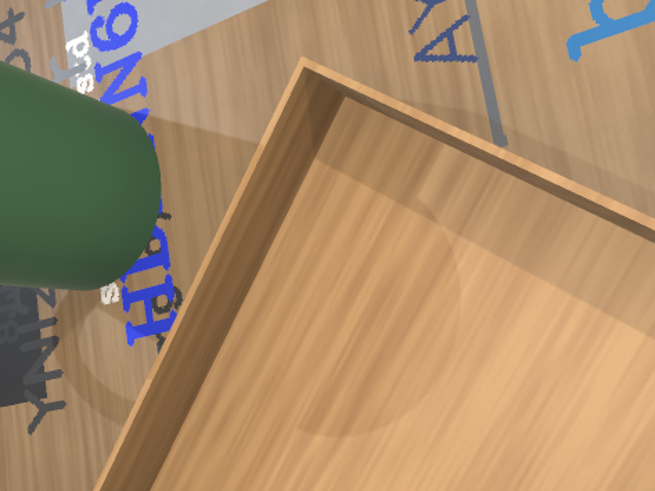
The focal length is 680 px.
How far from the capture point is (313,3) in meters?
0.246

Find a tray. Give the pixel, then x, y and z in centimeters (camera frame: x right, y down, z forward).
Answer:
(463,415), at (4.1, 5.2, 20.0)

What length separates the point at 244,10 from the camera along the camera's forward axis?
26.0 centimetres

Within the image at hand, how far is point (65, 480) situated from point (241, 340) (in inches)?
4.08

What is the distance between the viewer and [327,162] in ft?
0.763

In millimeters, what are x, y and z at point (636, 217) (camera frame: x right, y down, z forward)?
(74, -7, 159)

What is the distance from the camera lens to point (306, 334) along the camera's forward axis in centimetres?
22.9

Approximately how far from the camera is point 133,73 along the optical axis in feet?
0.927

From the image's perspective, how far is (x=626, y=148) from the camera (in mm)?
191

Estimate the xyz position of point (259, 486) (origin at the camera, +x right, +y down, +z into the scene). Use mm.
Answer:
(-23, 83, 230)

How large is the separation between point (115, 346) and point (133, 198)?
60mm

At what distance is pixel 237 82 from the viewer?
0.258 metres

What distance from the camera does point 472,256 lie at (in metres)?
0.205
